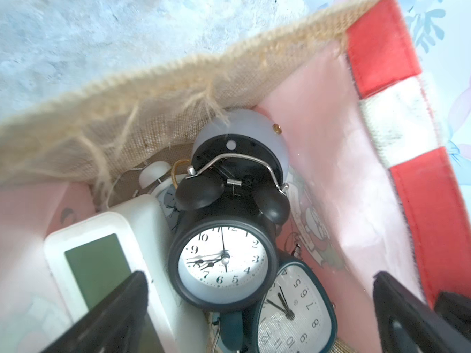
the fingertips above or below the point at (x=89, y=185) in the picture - Below.
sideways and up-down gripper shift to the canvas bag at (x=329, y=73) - 0.038 meters to the right / 0.062 meters up.
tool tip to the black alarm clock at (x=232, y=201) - 0.088 meters.
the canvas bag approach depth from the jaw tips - 0.081 meters.
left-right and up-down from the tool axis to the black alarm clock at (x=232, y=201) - 0.026 meters to the left / 0.027 meters down.
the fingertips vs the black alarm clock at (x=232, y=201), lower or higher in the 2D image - Lower.
